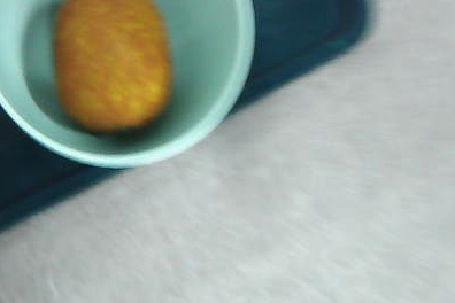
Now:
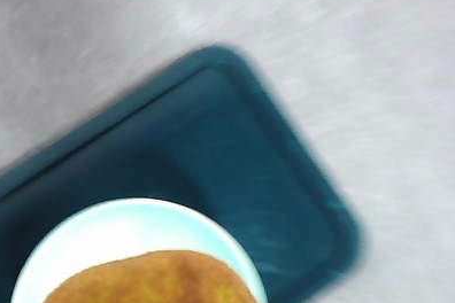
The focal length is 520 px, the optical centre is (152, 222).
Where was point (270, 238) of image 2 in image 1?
[274, 0]
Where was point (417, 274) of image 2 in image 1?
[422, 62]
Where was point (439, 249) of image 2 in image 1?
[449, 39]
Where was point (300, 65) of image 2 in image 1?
out of view
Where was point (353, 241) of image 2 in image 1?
[359, 11]
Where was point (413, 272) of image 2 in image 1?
[418, 59]
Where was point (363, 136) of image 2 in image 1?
out of view
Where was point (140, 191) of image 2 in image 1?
out of view
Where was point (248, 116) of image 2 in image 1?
out of view
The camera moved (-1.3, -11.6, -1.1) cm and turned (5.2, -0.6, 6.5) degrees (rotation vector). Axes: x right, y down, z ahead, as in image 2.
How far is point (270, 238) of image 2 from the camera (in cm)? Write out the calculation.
Same point in image 1: (274, 0)
Lens distortion: small
Corrected for the turn = (274, 0) rotated by (-5.2, 0.6, -6.5) degrees = (253, 41)
Parallax in y = 41 - 238 = -197 px
Pixels from centre = 41 - 222 = -181 px
Depth = (focal length × move down - pixels from centre × move ahead) / parallax = (520 × (-11.6) - (-181) × (-1.1)) / (-197) = (-6032 - 199.1) / (-197) = -6231.1 / (-197) = 31.6 cm
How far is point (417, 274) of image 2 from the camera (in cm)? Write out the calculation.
Same point in image 1: (422, 62)
Lens distortion: small
Corrected for the turn = (422, 62) rotated by (-5.2, 0.6, -6.5) degrees = (405, 83)
Parallax in y = 83 - 274 = -191 px
Pixels from centre = 83 - 222 = -139 px
Depth = (focal length × move down - pixels from centre × move ahead) / parallax = (520 × (-11.6) - (-139) × (-1.1)) / (-191) = (-6032 - 152.9) / (-191) = -6184.9 / (-191) = 32.4 cm
